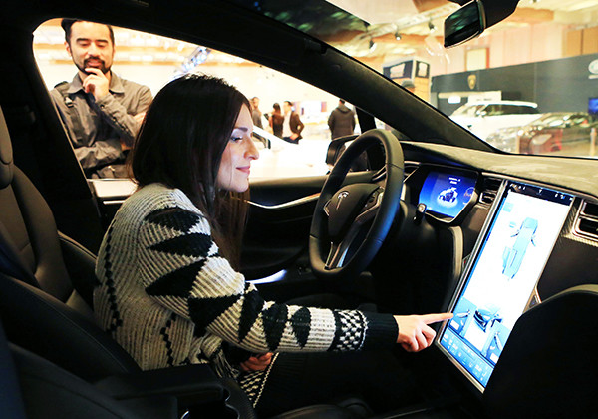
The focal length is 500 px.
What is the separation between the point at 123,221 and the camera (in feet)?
3.35

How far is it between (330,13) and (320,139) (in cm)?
499

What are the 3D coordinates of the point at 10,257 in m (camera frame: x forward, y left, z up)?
(0.86, 0.50, -0.08)

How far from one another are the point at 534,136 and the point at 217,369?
5.08 m

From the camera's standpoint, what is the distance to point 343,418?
3.80ft

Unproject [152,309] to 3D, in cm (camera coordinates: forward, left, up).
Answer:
(100, 29, -20)

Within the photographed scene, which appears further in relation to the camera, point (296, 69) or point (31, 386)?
point (296, 69)

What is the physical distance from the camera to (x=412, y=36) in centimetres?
226

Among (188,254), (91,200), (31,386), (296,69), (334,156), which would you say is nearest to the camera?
(31,386)

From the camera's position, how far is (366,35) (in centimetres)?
200

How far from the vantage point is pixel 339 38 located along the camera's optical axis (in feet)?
6.07

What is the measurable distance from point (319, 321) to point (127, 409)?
43 centimetres

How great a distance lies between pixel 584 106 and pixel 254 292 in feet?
18.1

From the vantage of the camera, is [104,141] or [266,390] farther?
[104,141]

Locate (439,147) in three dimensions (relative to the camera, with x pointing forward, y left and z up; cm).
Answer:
(162, -45, 20)

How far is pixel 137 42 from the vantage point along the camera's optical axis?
351cm

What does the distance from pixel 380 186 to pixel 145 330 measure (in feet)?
2.77

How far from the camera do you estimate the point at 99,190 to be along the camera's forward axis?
7.57ft

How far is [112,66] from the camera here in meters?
2.44

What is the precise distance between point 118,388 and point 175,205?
356 mm

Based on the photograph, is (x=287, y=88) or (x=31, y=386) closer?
(x=31, y=386)

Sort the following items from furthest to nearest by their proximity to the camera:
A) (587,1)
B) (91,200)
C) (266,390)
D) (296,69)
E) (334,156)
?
1. (587,1)
2. (334,156)
3. (91,200)
4. (296,69)
5. (266,390)

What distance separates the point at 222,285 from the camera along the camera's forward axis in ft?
3.13
